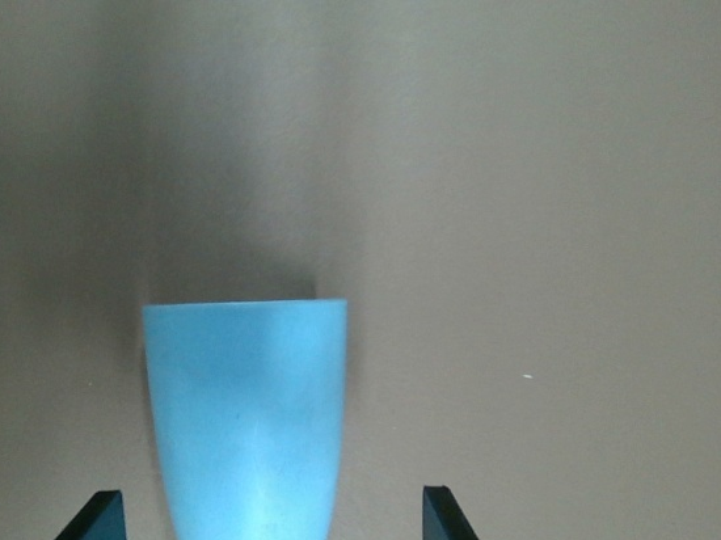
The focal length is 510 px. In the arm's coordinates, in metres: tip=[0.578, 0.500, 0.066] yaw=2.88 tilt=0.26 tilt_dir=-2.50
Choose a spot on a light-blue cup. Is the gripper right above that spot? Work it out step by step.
Light-blue cup: pixel (245, 374)
Spot straight below the gripper: (272, 494)
Gap right in the picture ~ -0.009 m
Gap up in the picture ~ 0.041 m
Picture right, in the arm's axes = (cos(yaw), sin(yaw)) = (cos(2.88), sin(2.88)) = (-0.966, 0.259)
Picture up, in the arm's axes = (-sin(yaw), cos(yaw)) = (-0.259, -0.966)
Move = gap right * picture right + gap up * picture up = -0.009 * (-0.966, 0.259) + 0.041 * (-0.259, -0.966) = (-0.002, -0.042) m
New position = tip + move = (0.578, 0.500) + (-0.002, -0.042) = (0.576, 0.458) m
Length of the move = sqrt((-0.002)**2 + (-0.042)**2) = 0.042 m
Lined up (within 0.02 m)? 0.042 >= 0.02, so no
